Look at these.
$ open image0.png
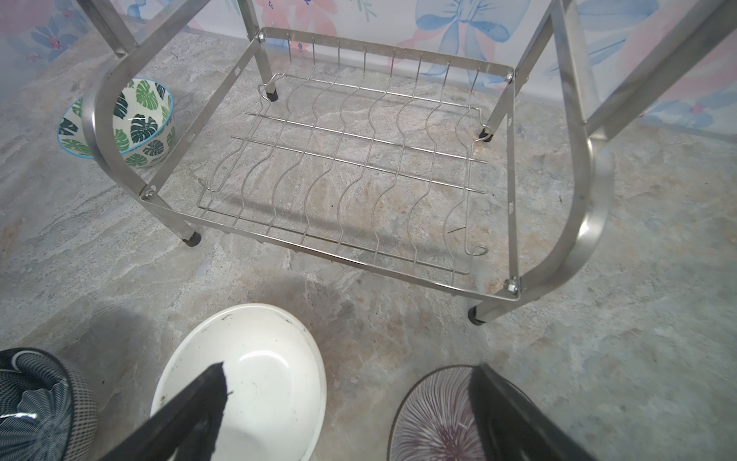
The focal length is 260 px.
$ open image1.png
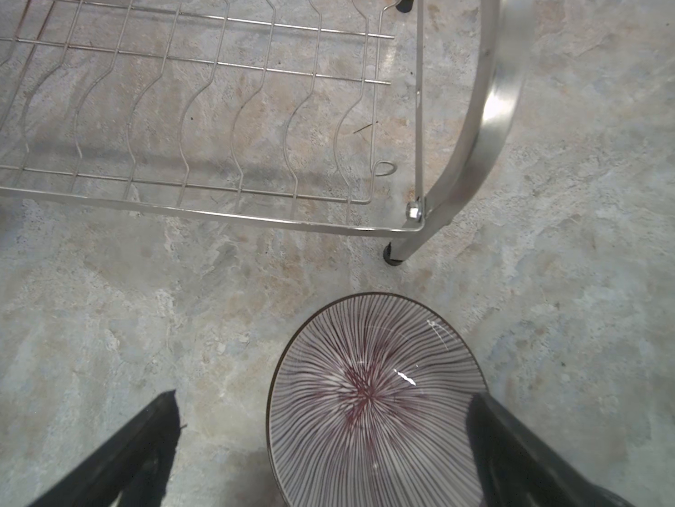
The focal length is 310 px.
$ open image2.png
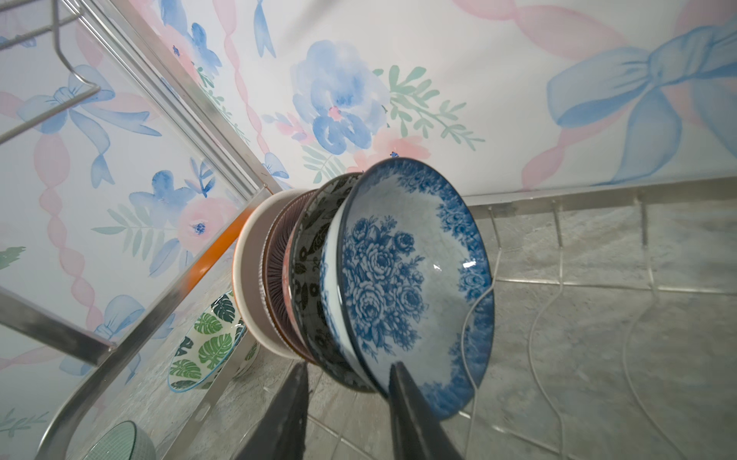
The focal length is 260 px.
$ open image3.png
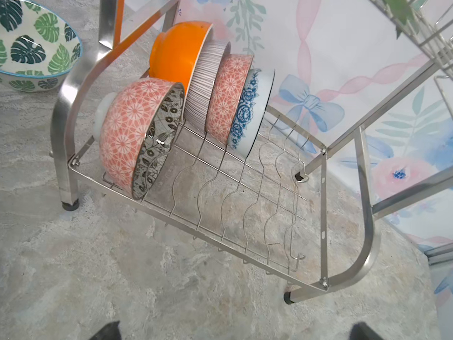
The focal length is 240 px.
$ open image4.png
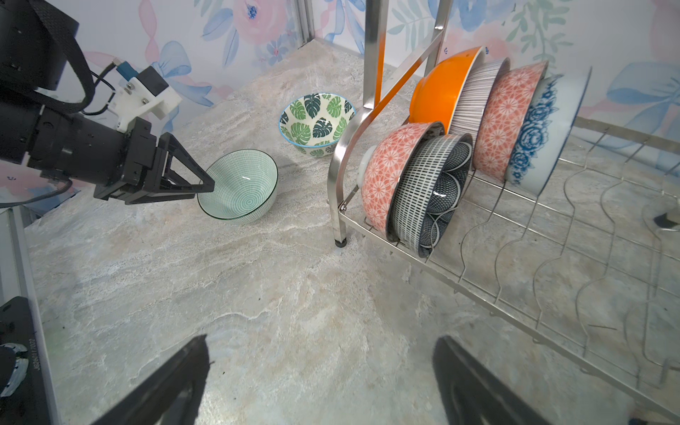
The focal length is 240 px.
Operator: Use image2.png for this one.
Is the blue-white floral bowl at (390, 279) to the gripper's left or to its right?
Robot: Right
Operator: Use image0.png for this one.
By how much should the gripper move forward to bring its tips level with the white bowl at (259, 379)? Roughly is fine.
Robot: 9 centimetres
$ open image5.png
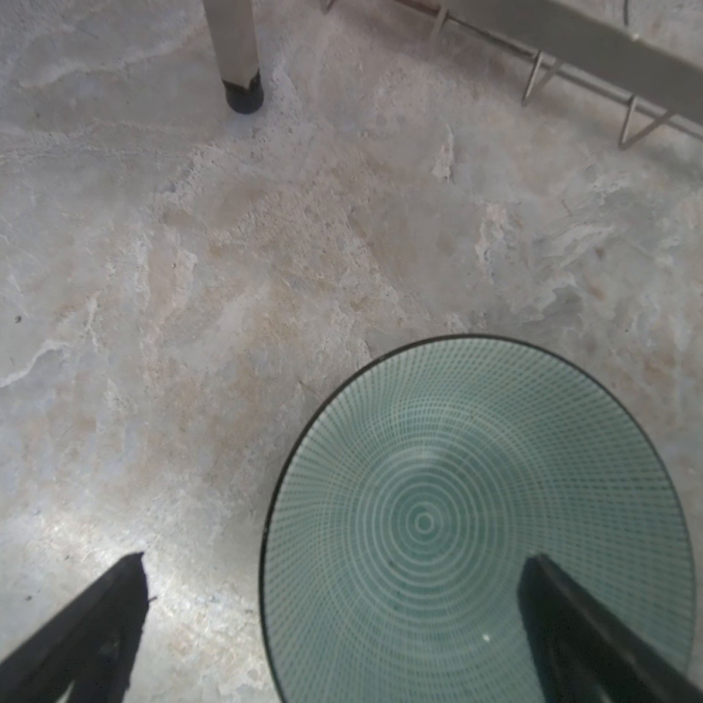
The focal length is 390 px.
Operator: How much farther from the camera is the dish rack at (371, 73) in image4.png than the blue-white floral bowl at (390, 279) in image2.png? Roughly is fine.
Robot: 5 centimetres
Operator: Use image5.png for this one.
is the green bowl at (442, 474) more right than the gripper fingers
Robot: Yes
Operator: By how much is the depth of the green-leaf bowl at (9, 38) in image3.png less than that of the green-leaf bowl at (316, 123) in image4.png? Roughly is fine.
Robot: 13 centimetres
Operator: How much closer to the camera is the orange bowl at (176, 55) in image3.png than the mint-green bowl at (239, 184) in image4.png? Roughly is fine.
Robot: 11 centimetres
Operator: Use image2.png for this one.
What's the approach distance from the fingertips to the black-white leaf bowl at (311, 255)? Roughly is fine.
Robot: 4 centimetres
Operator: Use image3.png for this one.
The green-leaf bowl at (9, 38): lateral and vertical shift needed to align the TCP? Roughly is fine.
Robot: 28 centimetres left, then 12 centimetres up
